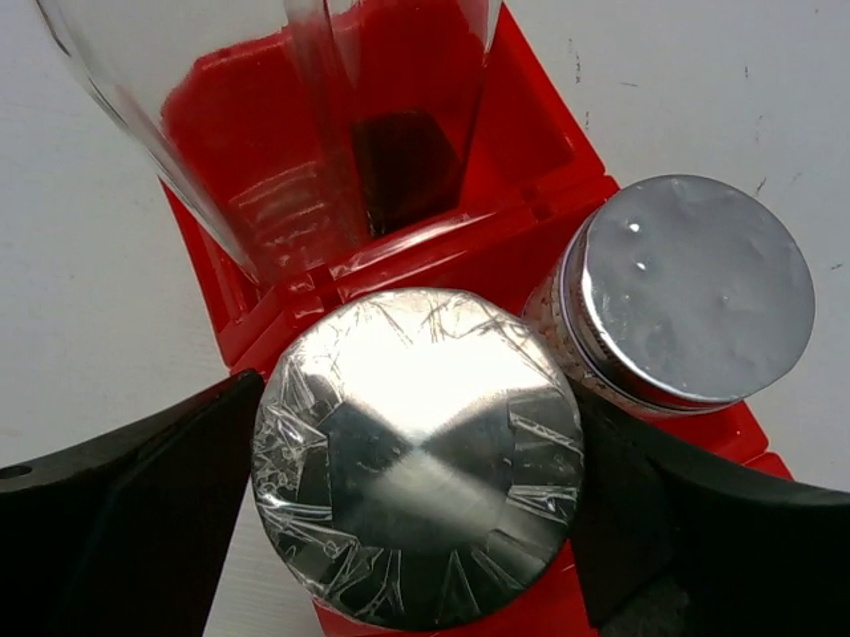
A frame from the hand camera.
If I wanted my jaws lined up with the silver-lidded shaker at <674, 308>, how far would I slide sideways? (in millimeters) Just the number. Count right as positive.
+63
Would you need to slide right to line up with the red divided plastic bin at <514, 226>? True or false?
true
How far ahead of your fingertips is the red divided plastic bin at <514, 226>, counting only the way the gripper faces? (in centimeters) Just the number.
7.8
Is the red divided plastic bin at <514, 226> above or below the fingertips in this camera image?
above
